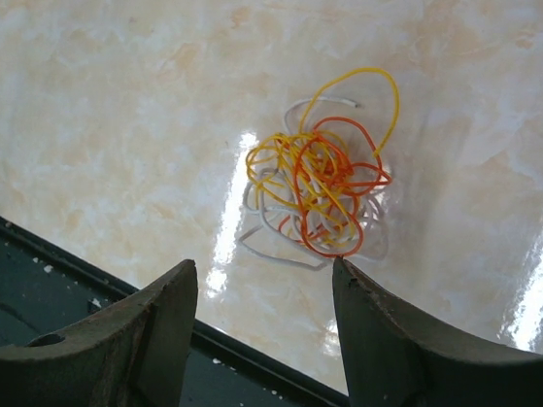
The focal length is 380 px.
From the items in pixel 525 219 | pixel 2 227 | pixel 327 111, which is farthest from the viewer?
pixel 2 227

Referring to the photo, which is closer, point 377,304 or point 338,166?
point 377,304

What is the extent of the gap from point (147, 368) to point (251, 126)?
7.42 inches

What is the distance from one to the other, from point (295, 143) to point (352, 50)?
0.067m

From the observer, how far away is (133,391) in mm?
77

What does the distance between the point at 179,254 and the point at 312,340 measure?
0.113 meters

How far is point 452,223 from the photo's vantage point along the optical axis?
0.201 metres

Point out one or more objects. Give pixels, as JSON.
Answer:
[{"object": "cables", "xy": [319, 187]}]

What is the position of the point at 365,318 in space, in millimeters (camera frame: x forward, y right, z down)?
(98, 25, 30)

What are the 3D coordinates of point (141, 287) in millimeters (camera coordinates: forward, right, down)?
(294, -101, 65)

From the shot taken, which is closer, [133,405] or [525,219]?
[133,405]

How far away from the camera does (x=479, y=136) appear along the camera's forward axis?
19.5cm

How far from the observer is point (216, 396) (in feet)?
0.858

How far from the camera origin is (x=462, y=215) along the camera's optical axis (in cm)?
19.8

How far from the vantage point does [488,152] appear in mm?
193

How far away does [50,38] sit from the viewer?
0.333 meters

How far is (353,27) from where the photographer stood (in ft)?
0.729

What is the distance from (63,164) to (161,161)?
0.356ft
